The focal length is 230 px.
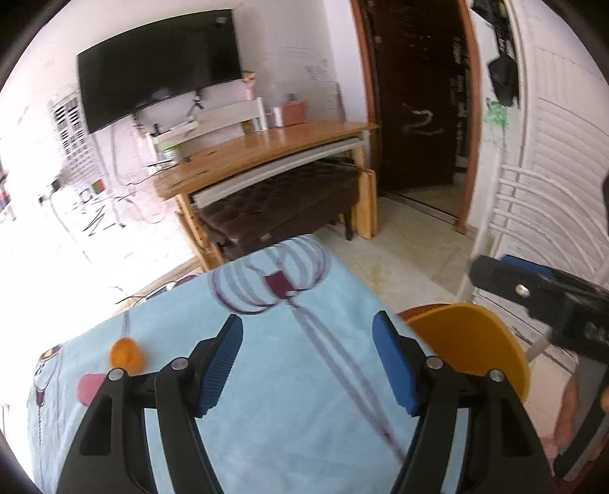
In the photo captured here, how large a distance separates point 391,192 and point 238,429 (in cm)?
208.8

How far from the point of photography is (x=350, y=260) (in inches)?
53.87

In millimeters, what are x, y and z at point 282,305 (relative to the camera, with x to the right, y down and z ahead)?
(-23, 46, 227)

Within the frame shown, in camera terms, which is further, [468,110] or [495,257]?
[468,110]

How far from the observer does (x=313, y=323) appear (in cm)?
20.7

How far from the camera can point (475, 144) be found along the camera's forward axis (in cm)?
101.6

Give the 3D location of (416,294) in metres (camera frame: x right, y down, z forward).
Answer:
(0.572, 0.183, 1.104)

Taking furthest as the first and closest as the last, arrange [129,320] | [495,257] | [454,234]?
[454,234] → [495,257] → [129,320]

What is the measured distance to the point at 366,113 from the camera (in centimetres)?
153.7

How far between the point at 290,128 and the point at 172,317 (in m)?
1.351

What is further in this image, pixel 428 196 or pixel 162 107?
pixel 428 196

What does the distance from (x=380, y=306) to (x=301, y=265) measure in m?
0.102

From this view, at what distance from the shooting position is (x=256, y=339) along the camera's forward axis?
0.200m

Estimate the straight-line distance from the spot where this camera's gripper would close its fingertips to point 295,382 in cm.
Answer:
7.1

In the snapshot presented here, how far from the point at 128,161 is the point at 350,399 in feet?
4.718

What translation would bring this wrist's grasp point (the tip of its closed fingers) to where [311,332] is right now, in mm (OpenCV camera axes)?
(5, 30, 70)

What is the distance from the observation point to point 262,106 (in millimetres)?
1255

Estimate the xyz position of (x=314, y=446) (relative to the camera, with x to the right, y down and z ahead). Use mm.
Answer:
(6, 129, 123)

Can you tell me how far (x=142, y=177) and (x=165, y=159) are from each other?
0.171 meters

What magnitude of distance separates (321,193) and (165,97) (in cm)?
103.5

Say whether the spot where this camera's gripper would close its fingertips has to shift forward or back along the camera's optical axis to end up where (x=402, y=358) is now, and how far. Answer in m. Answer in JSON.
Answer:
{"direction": "back", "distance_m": 0.053}

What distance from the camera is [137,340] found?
0.673 ft

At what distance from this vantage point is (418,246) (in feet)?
4.531

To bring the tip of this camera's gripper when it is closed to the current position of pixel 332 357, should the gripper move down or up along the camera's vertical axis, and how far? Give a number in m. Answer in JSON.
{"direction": "down", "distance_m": 0.045}

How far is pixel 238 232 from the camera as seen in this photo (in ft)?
2.922

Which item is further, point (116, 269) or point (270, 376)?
point (116, 269)

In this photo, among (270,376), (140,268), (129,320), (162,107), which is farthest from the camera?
(140,268)
